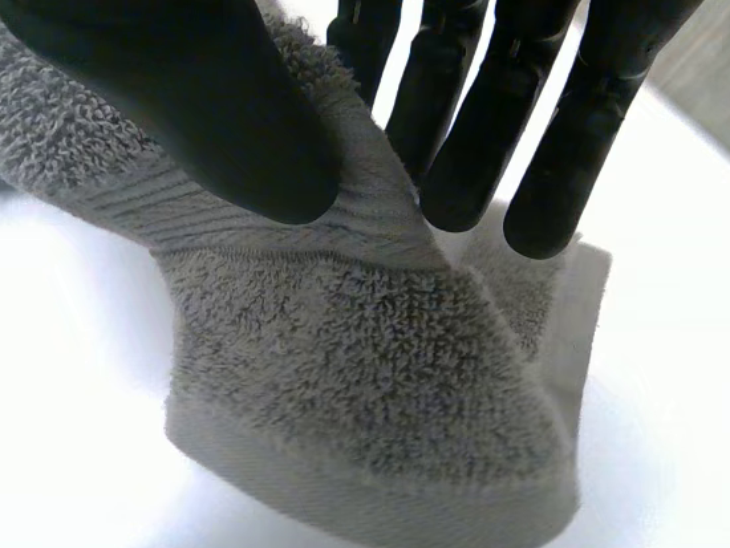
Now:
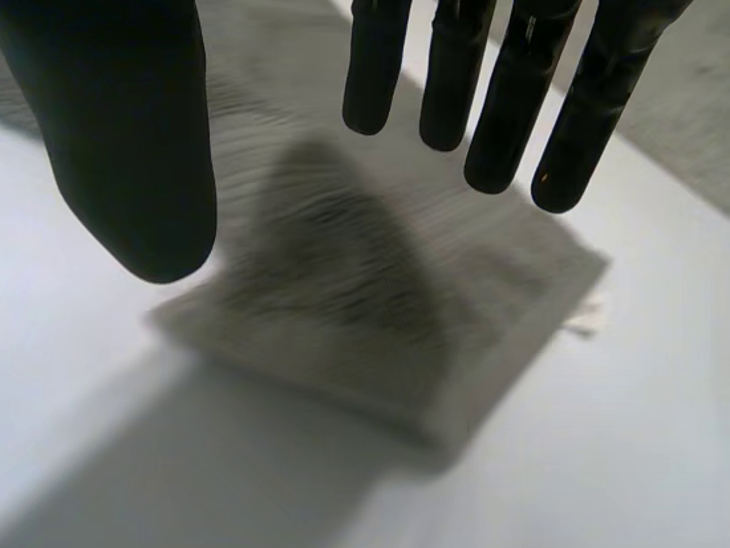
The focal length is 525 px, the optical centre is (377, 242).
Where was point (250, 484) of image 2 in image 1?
out of view
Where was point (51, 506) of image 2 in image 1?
out of view
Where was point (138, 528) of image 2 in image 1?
out of view
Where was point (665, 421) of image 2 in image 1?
out of view
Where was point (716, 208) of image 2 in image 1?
out of view
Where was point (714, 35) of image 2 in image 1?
out of view
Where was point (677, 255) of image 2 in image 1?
out of view
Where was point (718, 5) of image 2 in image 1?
out of view
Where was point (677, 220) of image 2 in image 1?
out of view
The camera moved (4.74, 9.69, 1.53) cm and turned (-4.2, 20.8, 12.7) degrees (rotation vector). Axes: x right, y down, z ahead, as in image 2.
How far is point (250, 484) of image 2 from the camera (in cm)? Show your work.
In image 1: out of view, so can't triangulate
Estimated depth ≈ 17.4 cm
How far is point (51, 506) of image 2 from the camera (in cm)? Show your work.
In image 1: out of view, so can't triangulate
Estimated depth ≈ 14.6 cm
